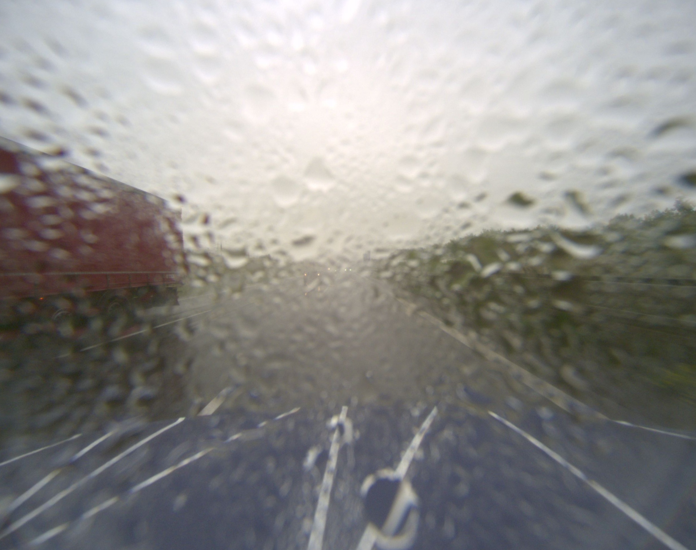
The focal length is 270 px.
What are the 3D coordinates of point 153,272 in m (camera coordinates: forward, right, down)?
(8.50, -6.08, -0.10)

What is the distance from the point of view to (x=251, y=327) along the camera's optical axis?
742 centimetres

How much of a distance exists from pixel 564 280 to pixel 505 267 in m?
46.2

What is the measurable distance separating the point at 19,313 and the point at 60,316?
60 cm

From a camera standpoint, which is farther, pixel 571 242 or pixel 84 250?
pixel 571 242

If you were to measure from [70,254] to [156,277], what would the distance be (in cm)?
268

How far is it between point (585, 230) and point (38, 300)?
2534 inches

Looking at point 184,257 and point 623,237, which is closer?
point 184,257

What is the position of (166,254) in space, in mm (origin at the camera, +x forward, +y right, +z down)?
(9179, -6128, -704)

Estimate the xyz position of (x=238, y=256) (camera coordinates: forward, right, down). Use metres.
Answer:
(55.53, -22.25, -3.82)

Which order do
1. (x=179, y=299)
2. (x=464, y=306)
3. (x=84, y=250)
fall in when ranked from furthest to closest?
(x=179, y=299)
(x=464, y=306)
(x=84, y=250)

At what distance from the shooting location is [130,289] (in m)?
7.61

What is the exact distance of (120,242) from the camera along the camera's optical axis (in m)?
7.27

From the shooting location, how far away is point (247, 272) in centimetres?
4527

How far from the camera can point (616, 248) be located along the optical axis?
132 feet

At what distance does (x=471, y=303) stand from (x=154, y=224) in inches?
447

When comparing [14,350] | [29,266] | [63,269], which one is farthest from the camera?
[63,269]

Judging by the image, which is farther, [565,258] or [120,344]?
[565,258]

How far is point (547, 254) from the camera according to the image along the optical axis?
52.3 m

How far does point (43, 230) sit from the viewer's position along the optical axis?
5458 millimetres

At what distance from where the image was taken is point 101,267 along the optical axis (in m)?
6.70

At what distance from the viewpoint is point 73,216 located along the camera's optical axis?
606 centimetres

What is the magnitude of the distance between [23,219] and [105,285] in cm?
215
